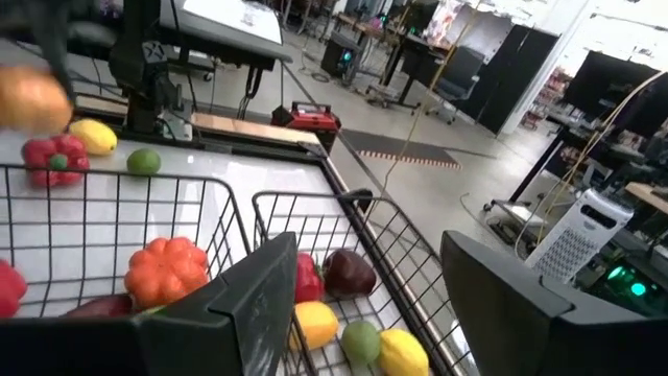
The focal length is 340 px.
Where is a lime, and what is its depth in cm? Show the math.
Pixel: (145, 162)
Edges: (144, 148), (144, 174)
Size in the image = 174 - 148 = 26 px
Real size: about 4.2 cm
Distance = focal length * real size / size in the image = 340 * 4.2 / 26 = 54.9 cm
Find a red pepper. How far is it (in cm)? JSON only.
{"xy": [52, 157], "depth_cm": 47.9}
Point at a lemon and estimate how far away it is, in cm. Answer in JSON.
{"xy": [94, 136], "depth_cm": 54.0}
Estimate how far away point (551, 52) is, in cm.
497.6
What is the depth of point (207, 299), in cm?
6.4
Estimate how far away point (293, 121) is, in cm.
242.0
